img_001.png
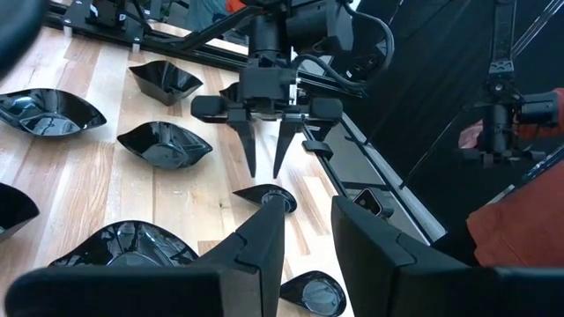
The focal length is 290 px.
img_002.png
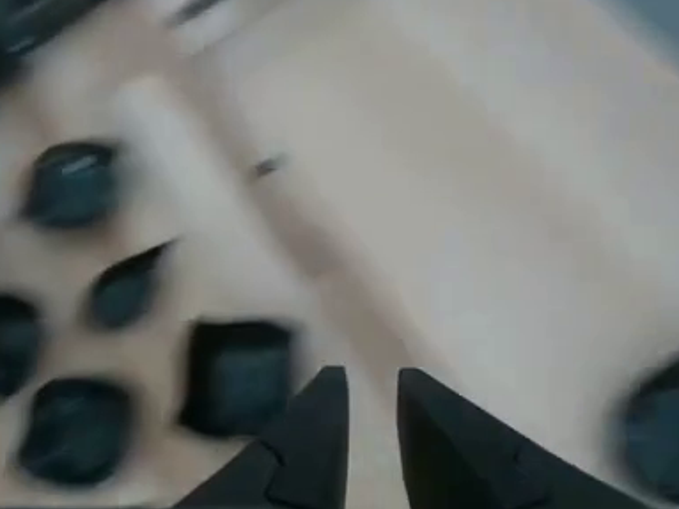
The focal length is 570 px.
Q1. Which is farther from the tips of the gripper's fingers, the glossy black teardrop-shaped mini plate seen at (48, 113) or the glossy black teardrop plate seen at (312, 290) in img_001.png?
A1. the glossy black teardrop-shaped mini plate

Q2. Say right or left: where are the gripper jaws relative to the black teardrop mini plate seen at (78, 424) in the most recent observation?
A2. right

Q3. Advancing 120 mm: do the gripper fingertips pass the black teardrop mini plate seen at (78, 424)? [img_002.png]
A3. no

